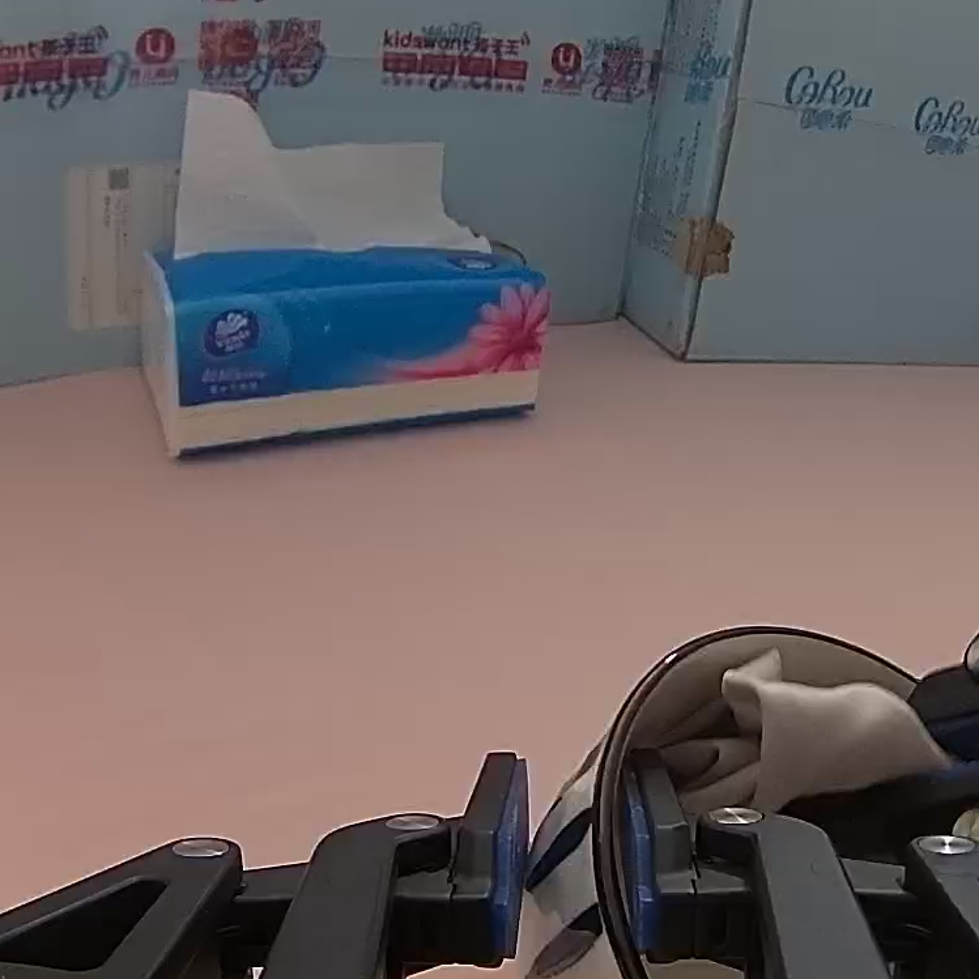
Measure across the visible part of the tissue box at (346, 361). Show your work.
Physical span ≈ 7.0 cm
Endpoints: (342, 253), (349, 428)
Apparent span = sqrt((349 - 342)^2 + (428 - 253)^2) = 175 px
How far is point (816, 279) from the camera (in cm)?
51.1
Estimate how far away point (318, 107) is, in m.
0.402
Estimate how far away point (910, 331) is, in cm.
55.9
